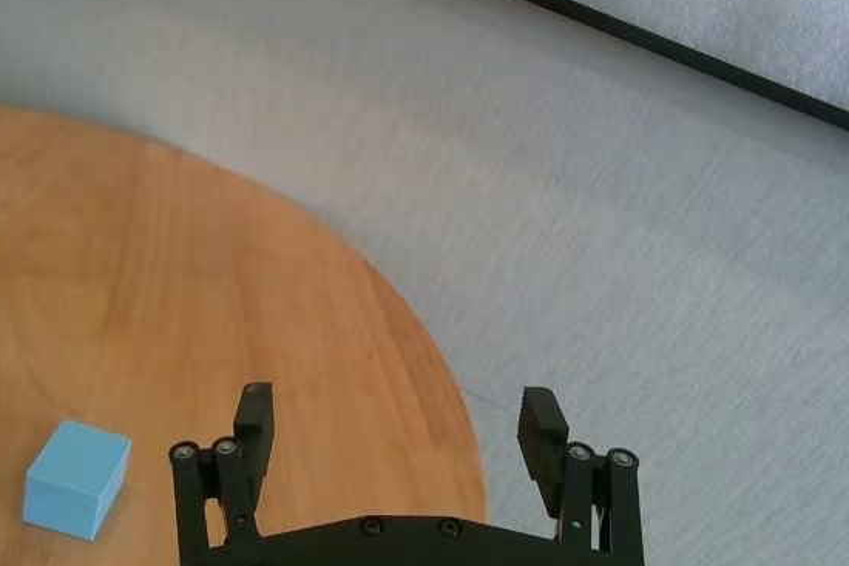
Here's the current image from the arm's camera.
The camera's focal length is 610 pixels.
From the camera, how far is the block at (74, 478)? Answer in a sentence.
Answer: The scene depth at the block at (74, 478) is 23.9 centimeters.
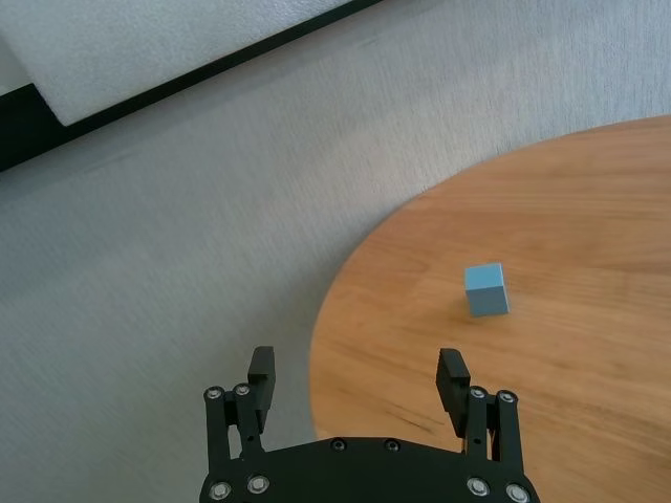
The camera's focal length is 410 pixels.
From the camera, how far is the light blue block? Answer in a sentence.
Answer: The scene depth at the light blue block is 32.8 centimeters.
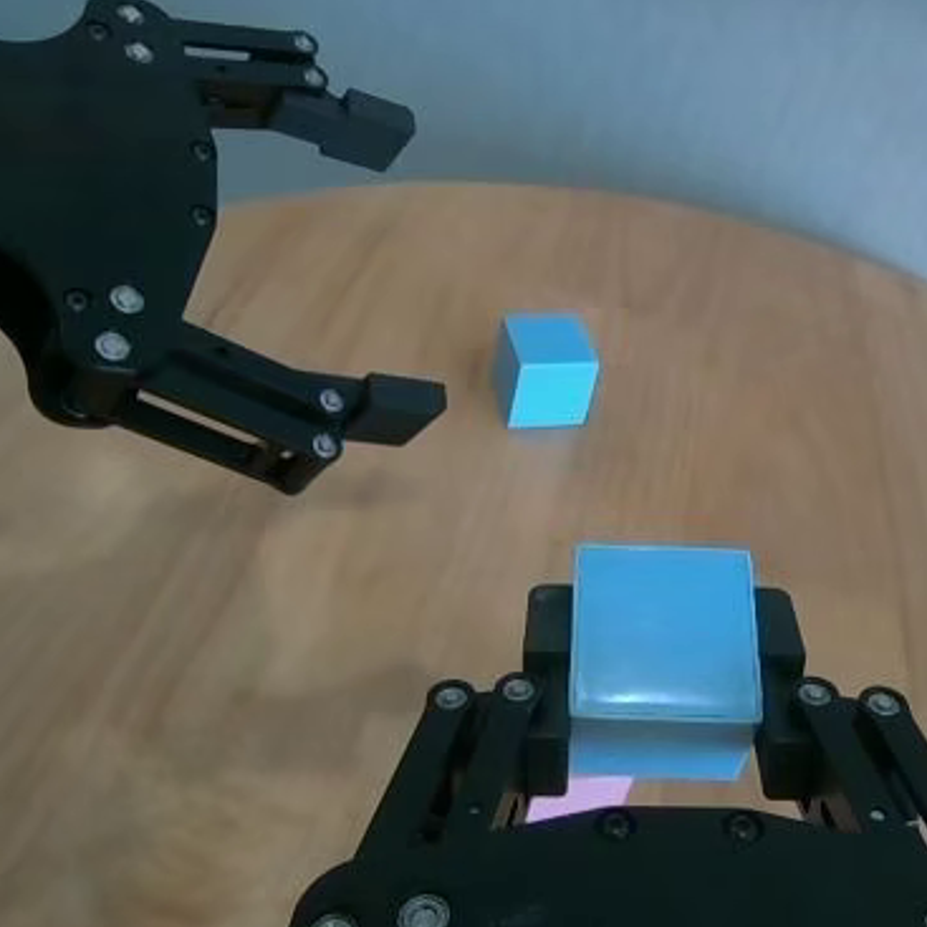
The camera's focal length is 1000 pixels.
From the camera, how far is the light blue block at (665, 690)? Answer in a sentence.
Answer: The scene depth at the light blue block at (665, 690) is 14.2 centimeters.
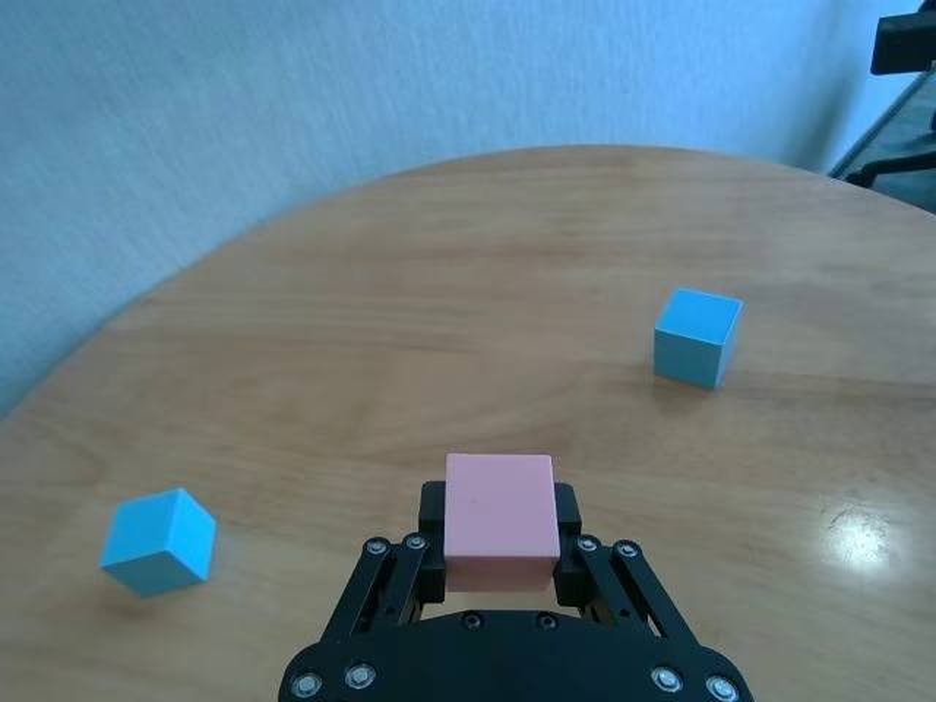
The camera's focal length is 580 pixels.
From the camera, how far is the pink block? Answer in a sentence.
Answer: The scene depth at the pink block is 14.6 centimeters.
